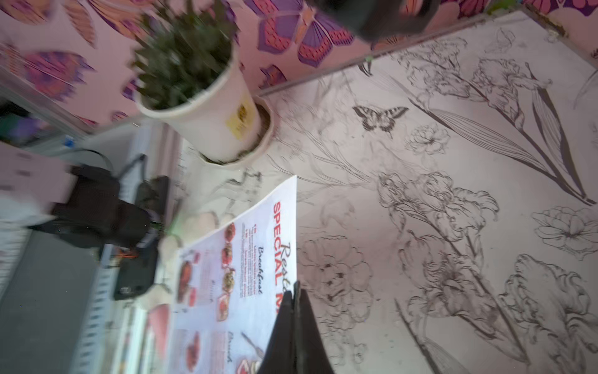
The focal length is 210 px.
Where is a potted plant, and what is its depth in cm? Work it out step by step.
Position in the image: (192, 92)
Opposite edges: (135, 97), (239, 69)
Size in pixels = √((239 − 135)² + (97 − 69)²) = 108 px
True size ≈ 15.8 cm
Distance from the camera = focal length × true size / size in pixels = 210 × 15.8 / 108 = 30.7 cm
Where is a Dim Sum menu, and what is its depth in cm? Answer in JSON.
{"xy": [237, 268], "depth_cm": 15.1}
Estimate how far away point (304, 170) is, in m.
0.35
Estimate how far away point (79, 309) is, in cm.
34.2
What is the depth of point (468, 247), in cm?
25.3
